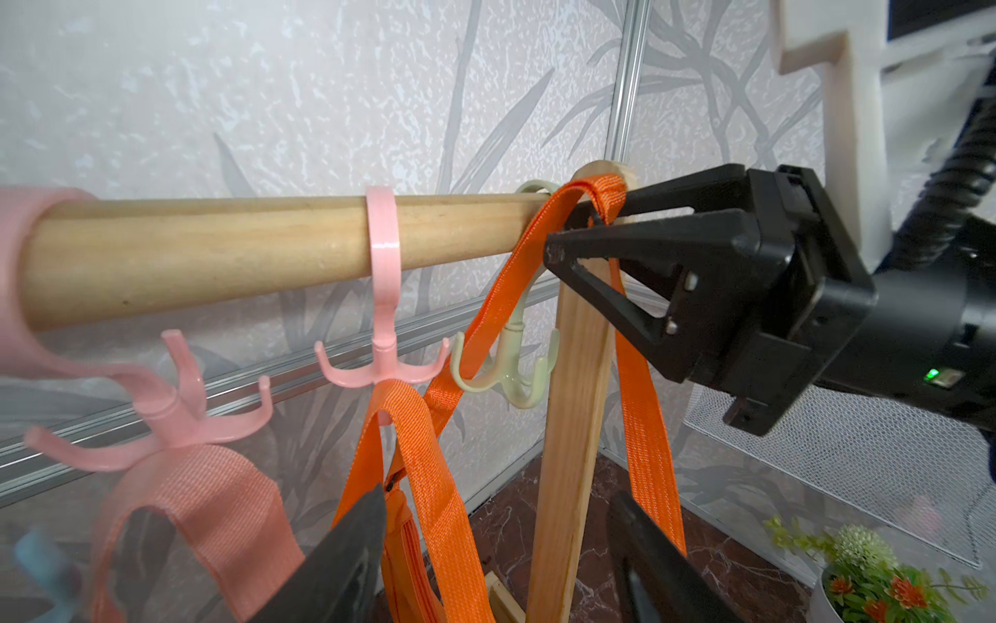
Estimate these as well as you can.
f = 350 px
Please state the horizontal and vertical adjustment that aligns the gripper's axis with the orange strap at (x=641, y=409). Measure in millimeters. Right: 75 millimeters, down: 36 millimeters
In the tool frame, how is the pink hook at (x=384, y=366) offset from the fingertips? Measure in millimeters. Left: 60 millimeters, down: 22 millimeters, forward: 92 millimeters
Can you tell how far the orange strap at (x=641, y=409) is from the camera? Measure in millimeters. 180 millimeters
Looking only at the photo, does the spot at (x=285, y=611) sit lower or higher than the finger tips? Lower
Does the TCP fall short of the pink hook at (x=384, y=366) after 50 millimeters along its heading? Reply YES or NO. YES
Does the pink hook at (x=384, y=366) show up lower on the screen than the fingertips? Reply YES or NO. NO
